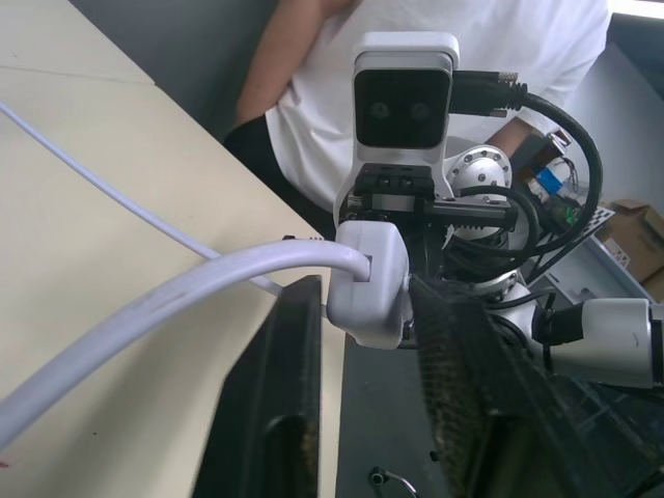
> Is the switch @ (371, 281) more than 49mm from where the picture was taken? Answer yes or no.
yes
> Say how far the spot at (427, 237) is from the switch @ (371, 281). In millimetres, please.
98mm
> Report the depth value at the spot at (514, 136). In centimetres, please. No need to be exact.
76cm
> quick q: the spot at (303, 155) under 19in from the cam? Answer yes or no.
no
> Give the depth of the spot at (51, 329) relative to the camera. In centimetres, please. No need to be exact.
21cm
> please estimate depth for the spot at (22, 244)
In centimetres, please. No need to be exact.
23cm
